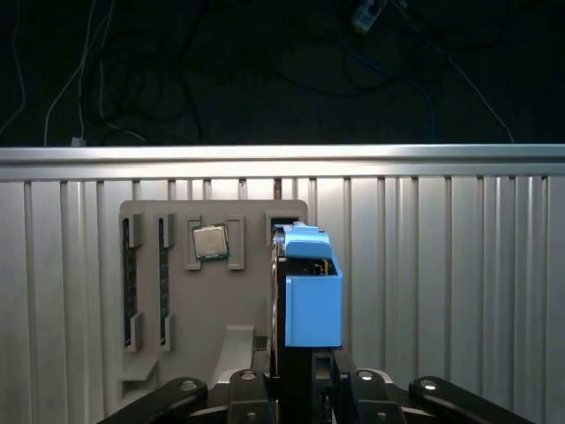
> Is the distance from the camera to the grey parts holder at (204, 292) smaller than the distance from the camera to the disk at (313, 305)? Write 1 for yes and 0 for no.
0
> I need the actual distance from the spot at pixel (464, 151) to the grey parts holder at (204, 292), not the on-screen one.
34.2 centimetres.
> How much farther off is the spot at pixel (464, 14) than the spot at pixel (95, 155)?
84.9 centimetres.
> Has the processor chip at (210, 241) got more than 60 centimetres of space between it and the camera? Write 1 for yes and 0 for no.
0
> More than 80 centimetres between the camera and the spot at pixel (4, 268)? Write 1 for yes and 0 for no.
0
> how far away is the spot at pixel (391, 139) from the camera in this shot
123.7 centimetres.
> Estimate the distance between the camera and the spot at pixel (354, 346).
40.8 centimetres.
